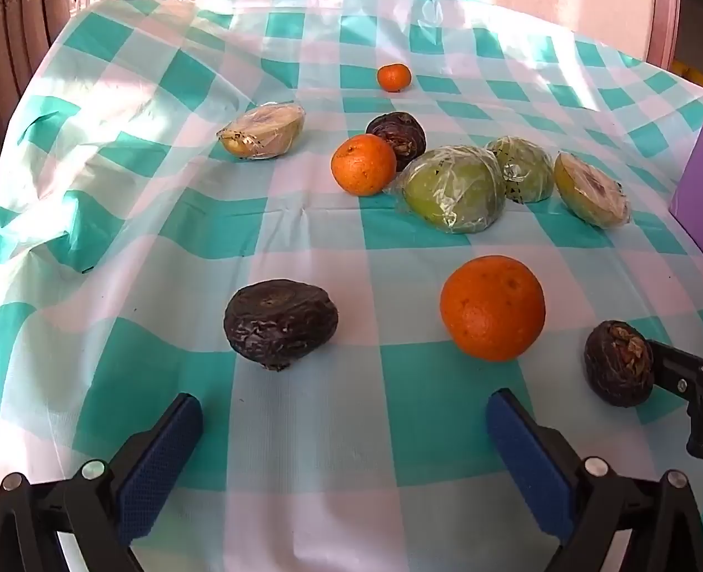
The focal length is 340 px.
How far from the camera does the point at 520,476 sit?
0.255 feet

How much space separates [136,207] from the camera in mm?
208

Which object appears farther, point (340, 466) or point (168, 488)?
point (340, 466)

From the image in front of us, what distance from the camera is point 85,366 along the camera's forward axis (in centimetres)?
9.6

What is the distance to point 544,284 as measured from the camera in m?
0.156

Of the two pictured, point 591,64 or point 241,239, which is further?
point 591,64

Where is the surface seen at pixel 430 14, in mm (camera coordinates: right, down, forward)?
(129, -439, 415)

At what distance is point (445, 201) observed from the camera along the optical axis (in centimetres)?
17.2

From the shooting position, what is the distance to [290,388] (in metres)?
0.119

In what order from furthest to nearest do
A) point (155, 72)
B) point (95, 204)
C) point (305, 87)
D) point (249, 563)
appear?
1. point (305, 87)
2. point (155, 72)
3. point (95, 204)
4. point (249, 563)

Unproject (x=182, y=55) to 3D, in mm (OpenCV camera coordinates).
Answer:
(-170, -239, 261)

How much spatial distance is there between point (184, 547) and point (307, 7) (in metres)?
0.614

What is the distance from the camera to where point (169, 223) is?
0.540 ft

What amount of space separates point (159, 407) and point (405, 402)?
90 millimetres

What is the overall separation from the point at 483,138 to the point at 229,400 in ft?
0.993

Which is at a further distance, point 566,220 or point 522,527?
point 566,220

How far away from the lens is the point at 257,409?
0.113 m

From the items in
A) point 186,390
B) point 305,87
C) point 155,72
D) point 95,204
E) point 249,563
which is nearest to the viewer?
point 249,563

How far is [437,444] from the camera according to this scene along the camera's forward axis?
0.104 metres

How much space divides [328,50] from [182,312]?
0.459 metres

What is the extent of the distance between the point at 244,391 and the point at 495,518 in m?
0.098

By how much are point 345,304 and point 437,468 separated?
77 mm

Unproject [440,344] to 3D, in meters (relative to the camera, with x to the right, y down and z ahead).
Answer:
(0.036, 0.023, 0.132)
